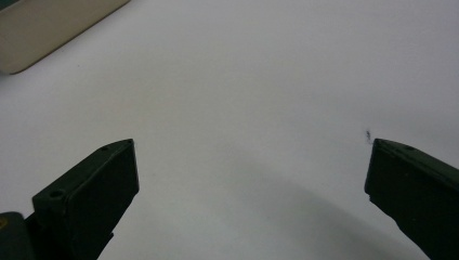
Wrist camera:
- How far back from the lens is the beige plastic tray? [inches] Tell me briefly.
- The estimated depth of the beige plastic tray from the camera is 13.1 inches.
